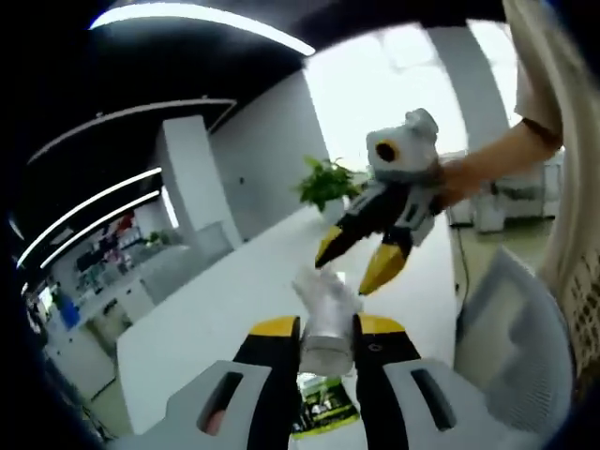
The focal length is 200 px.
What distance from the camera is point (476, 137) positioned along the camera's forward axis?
1479mm

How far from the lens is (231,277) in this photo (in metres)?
0.82

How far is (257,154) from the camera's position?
2.82m

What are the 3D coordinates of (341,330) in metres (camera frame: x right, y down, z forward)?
(0.012, 0.052, 0.095)

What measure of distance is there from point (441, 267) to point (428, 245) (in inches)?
5.49

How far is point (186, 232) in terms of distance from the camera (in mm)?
2439

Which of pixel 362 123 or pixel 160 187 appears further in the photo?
pixel 160 187

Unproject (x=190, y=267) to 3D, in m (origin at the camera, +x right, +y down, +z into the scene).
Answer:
(-0.810, 0.234, 1.052)

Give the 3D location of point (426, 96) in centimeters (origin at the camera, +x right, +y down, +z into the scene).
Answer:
(118.8, -149.4, 160.4)

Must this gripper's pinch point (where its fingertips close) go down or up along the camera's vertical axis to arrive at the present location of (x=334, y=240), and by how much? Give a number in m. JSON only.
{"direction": "up", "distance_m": 0.040}

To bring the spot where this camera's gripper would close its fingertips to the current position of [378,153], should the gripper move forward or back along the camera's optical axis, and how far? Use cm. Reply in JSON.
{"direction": "forward", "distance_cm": 6.8}

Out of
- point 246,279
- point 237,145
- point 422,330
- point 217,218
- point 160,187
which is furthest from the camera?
point 160,187

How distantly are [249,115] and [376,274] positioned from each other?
10.603 ft

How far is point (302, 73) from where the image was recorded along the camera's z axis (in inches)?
79.84

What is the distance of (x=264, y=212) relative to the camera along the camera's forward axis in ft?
10.69

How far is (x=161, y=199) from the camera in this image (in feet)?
14.35

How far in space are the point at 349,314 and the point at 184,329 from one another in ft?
2.27

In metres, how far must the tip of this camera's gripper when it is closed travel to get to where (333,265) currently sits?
0.56

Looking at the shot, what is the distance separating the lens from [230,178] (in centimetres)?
323.7

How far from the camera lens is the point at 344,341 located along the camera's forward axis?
0.284ft

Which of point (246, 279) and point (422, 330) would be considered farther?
point (246, 279)

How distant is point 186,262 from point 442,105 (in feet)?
9.09

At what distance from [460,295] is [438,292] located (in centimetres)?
108.1

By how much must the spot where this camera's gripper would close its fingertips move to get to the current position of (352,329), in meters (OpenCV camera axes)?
(0.021, 0.005, -0.024)

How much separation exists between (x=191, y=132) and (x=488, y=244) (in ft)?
12.57

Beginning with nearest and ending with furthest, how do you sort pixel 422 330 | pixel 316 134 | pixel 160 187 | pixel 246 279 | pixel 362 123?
1. pixel 422 330
2. pixel 246 279
3. pixel 362 123
4. pixel 316 134
5. pixel 160 187
